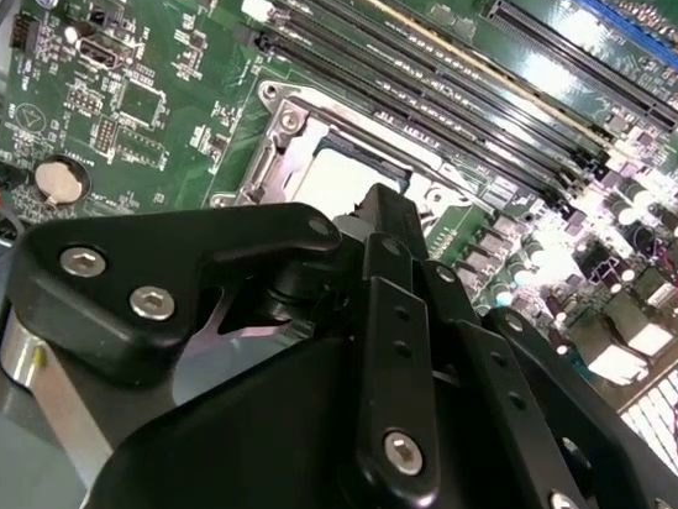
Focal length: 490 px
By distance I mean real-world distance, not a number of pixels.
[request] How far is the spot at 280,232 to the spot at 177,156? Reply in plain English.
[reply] It comes to 12.7 cm.
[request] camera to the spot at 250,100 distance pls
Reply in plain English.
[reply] Somewhere near 19.9 cm.
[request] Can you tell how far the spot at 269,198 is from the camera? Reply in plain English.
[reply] 21.3 cm or so.
